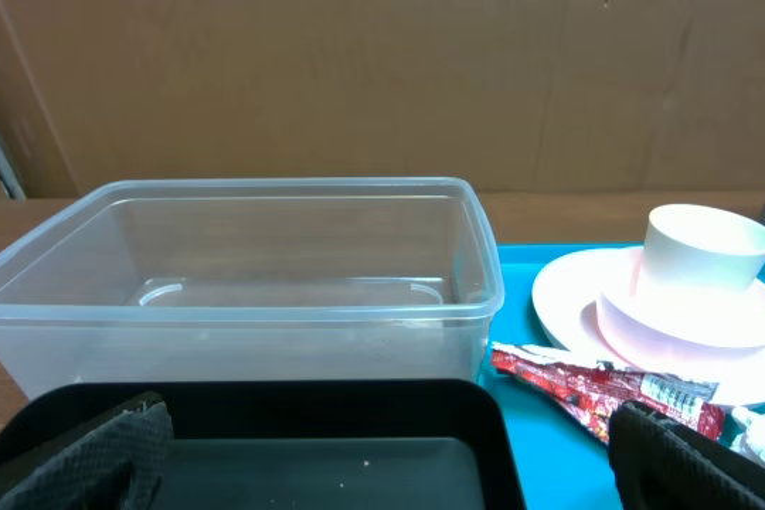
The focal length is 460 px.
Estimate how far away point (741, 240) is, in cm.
30.6
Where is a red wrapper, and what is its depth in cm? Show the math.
Location: (587, 384)
Edge pixels: (597, 436), (612, 364)
Size in the image = sqrt((612 - 597)^2 + (436 - 364)^2) = 74 px
True size ≈ 4.4 cm
Distance = focal length * true size / size in the image = 460 * 4.4 / 74 = 27.4 cm
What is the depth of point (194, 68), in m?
0.551
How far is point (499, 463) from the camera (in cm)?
23.5
